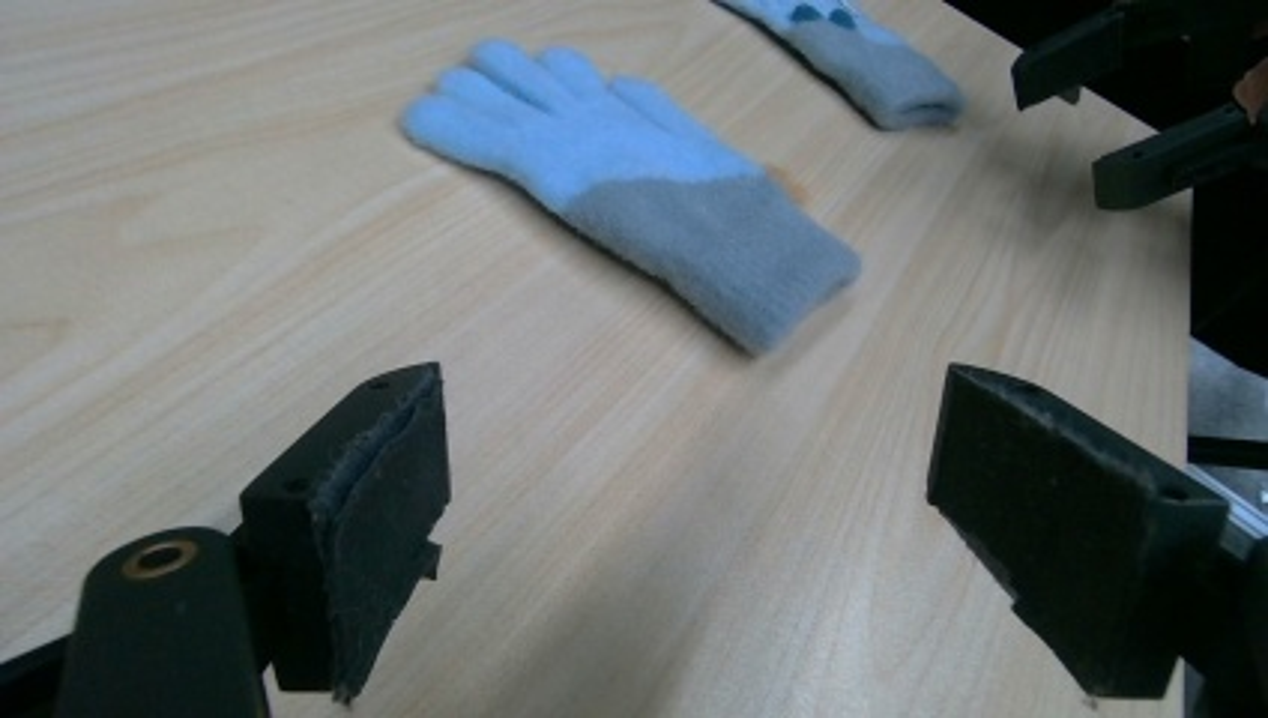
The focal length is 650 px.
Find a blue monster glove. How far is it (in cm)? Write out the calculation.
Position in the image: (593, 142)
Opposite edges: (460, 68), (826, 296)
Size in the image = √((826 − 460)² + (296 − 68)²) = 431 px
True size ≈ 12.9 cm
Depth = focal length × true size / size in the image = 650 × 12.9 / 431 = 19.5 cm
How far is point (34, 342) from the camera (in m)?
0.121
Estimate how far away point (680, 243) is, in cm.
16.7
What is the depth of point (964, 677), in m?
0.138
